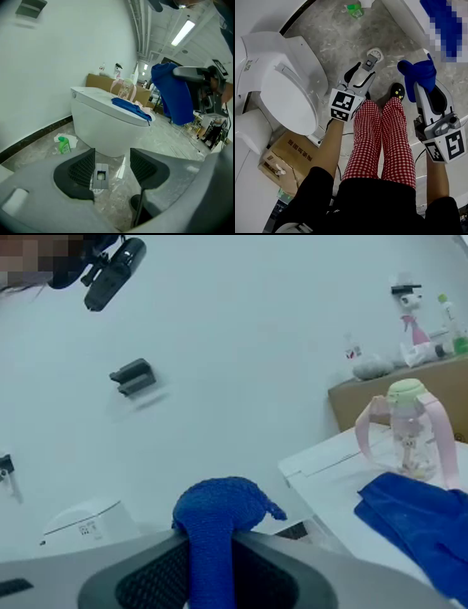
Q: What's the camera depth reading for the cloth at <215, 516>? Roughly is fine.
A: 10 cm
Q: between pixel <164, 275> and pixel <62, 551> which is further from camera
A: pixel <164, 275>
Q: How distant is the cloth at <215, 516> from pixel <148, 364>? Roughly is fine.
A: 85 cm
